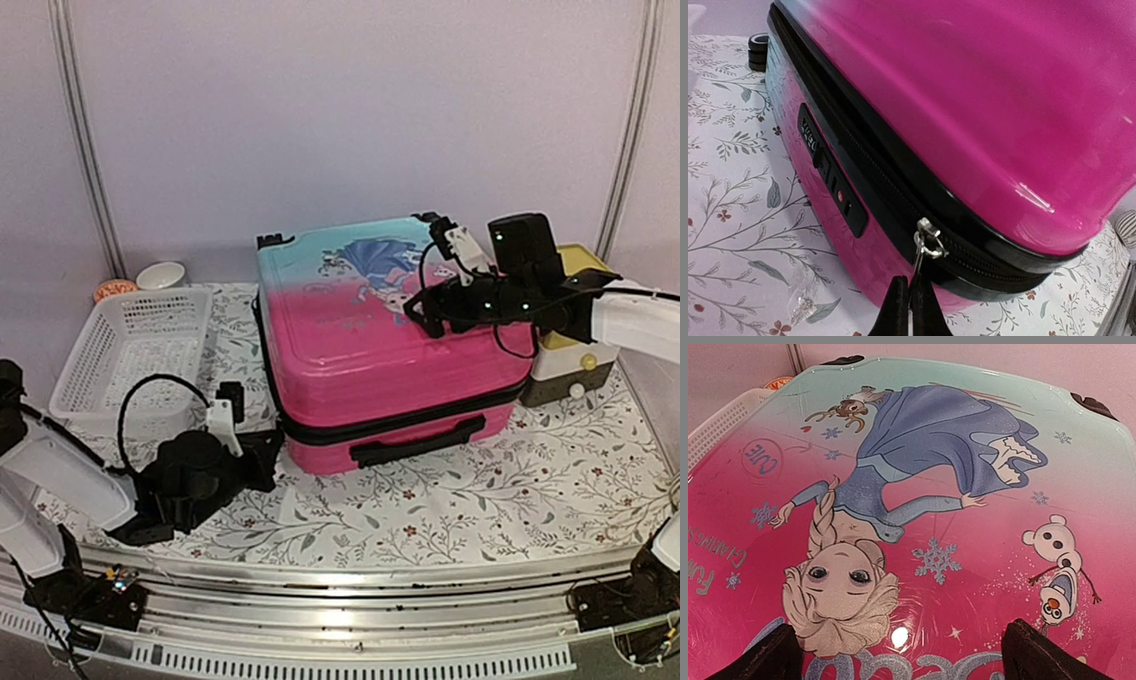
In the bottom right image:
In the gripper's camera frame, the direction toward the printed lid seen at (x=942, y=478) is up.
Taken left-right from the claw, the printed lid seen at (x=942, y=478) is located 2.5 centimetres to the right.
